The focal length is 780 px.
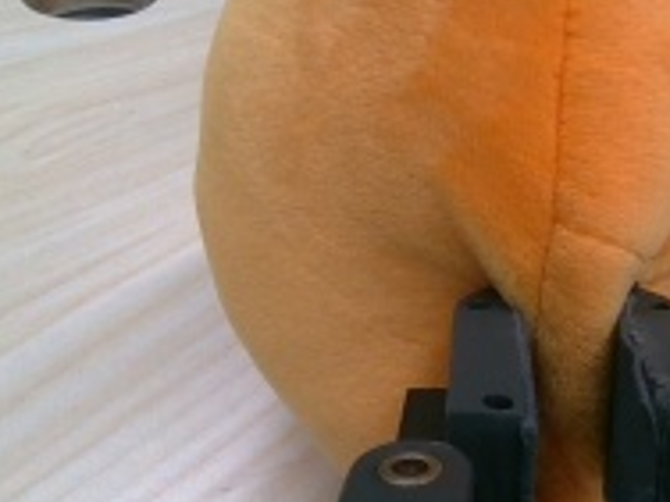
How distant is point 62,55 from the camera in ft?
0.980

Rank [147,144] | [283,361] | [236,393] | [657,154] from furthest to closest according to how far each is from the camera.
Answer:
[147,144]
[236,393]
[283,361]
[657,154]

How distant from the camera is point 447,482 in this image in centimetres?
6.7

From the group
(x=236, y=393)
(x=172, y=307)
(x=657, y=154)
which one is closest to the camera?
(x=657, y=154)

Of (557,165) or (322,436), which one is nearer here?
(557,165)

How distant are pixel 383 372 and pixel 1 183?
17.1 centimetres

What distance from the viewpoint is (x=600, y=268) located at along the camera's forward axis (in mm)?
86

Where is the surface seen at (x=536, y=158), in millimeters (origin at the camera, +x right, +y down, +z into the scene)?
(23, -11, 88)

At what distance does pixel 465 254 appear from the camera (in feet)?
0.314

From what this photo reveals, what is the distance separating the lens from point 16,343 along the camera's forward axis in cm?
19.5

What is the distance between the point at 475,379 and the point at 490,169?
2.5 centimetres

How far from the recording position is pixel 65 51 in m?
0.300

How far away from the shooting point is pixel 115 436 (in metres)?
0.175

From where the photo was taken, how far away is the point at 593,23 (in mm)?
85

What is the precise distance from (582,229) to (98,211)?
0.564 feet

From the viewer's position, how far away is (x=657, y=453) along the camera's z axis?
0.069m

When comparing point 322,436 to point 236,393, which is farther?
point 236,393

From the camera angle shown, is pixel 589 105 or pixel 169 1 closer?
pixel 589 105

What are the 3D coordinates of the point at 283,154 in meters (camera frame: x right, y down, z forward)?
(-0.006, -0.012, 0.102)

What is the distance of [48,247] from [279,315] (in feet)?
0.415

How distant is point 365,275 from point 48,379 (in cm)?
11.1

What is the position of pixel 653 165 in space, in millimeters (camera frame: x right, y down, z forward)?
(36, -10, 84)

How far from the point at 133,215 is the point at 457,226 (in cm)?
15.4
